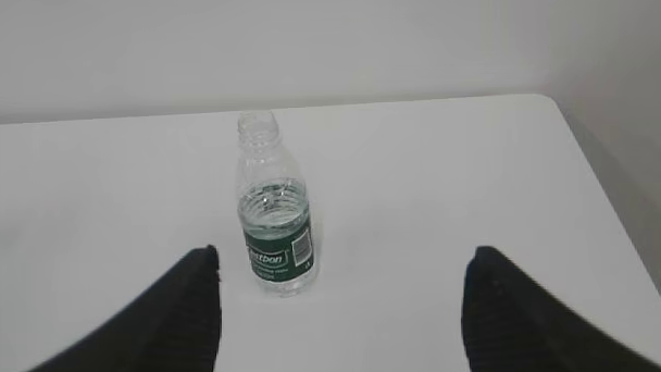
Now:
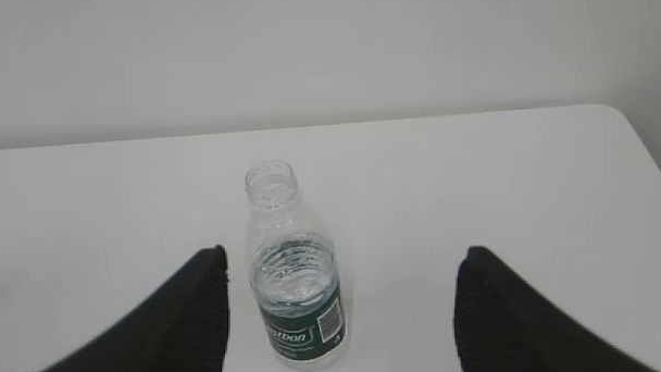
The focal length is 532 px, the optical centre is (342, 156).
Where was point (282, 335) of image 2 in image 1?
[262, 257]
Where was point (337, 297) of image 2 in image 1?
[308, 228]
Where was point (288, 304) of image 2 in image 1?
[268, 228]
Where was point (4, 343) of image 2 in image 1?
[17, 274]
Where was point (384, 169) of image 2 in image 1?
[352, 142]
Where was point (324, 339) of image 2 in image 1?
[297, 263]
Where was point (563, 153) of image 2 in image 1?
[504, 133]
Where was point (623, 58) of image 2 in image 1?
[557, 54]
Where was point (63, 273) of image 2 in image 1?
[68, 221]
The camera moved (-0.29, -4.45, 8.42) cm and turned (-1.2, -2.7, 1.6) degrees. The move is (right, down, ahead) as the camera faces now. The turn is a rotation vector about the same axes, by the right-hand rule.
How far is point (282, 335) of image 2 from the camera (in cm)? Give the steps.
Match in image 1: (262, 257)
Lens distortion: small
Corrected for the turn = (262, 257) rotated by (1.2, 2.7, -1.6) degrees = (290, 247)
Shift in y = 247 - 335 = -88 px
Pixels from centre = 247 - 156 = 91 px
Depth = (focal length * move down - pixels from centre * move ahead) / shift = (532 * (-4.45) - 91 * 8.42) / (-88) = (-2367.4 - 766.22) / (-88) = -3133.62 / (-88) = 35.6 cm
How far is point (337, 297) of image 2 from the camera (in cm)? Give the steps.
Match in image 1: (308, 228)
Lens distortion: small
Corrected for the turn = (308, 228) rotated by (1.2, 2.7, -1.6) degrees = (335, 217)
Shift in y = 217 - 297 = -80 px
Pixels from centre = 217 - 156 = 61 px
Depth = (focal length * move down - pixels from centre * move ahead) / shift = (532 * (-4.45) - 61 * 8.42) / (-80) = (-2367.4 - 513.62) / (-80) = -2881.02 / (-80) = 36.0 cm
